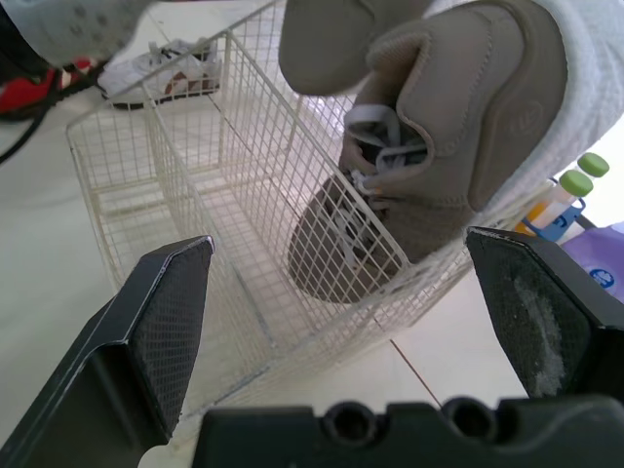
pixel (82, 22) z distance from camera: 224 millimeters
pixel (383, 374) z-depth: 360 millimeters
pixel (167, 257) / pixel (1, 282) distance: 345 millimeters
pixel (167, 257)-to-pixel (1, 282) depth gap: 246 millimeters
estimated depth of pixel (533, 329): 72 millimeters
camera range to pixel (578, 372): 61 millimeters
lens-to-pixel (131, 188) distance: 414 millimeters
